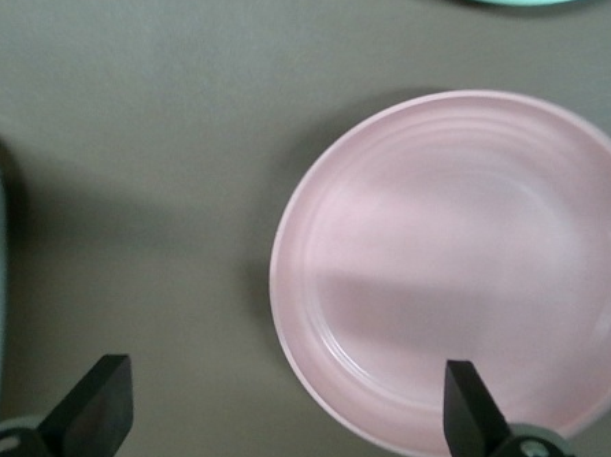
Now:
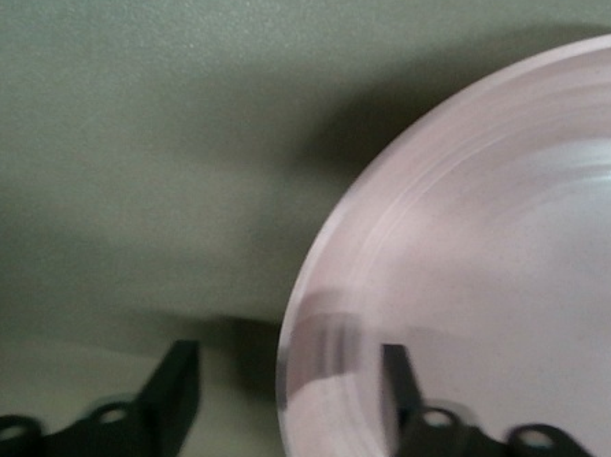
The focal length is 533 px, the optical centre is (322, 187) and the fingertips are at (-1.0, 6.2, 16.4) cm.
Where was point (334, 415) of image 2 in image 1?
[303, 322]
